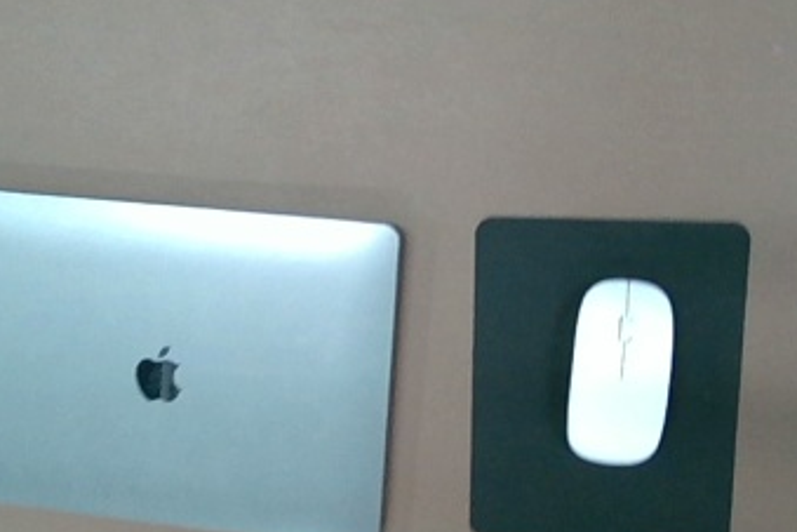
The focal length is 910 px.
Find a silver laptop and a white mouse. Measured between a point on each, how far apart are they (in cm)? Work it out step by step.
Silver laptop: pixel (179, 366), depth ≈ 58.9 cm
White mouse: pixel (624, 335), depth ≈ 54.3 cm
Difference in the image plane ≈ 27.9 cm
Depth difference = 58.9 − 54.3 = 4.6 cm
Distance = √(difference in the image plane² + depth difference²) = √(27.9² + 4.6²) = 28.3 cm
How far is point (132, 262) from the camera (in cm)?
58.1
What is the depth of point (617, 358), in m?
0.55
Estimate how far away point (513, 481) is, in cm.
58.6
